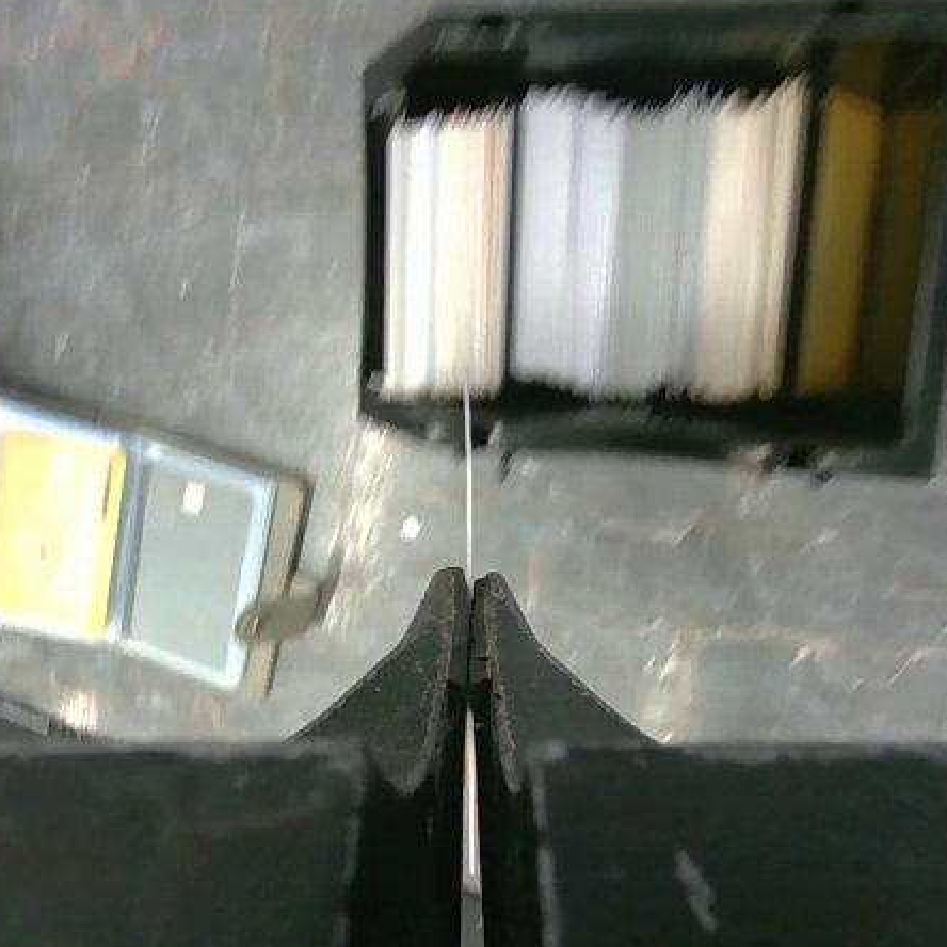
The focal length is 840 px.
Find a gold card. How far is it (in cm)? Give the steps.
Location: (60, 487)
Edge pixels: (41, 622), (65, 438)
Size in pixels = √((65 − 41)² + (622 − 438)²) = 186 px
True size ≈ 8.5 cm
Distance from the camera = focal length × true size ÷ size in pixels = 840 × 8.5 ÷ 186 = 38.4 cm
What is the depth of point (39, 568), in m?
0.368
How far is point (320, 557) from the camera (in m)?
0.353
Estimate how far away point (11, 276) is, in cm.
36.3
